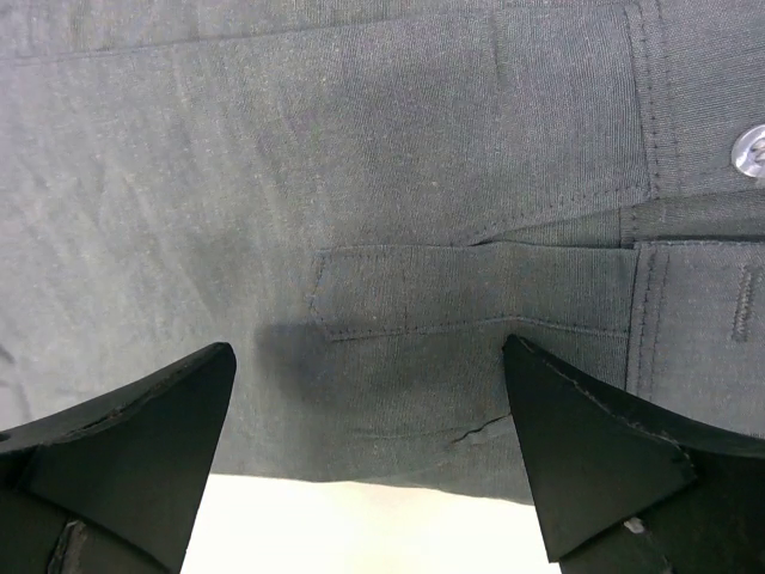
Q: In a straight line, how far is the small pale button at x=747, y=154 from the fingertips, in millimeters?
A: I estimate 110 millimeters.
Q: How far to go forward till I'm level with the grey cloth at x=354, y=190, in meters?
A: 0.029 meters in the pointing direction.
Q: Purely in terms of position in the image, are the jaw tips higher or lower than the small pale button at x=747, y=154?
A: The jaw tips are lower in the image.
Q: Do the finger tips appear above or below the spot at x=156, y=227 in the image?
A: In the image, the finger tips are below the spot at x=156, y=227.
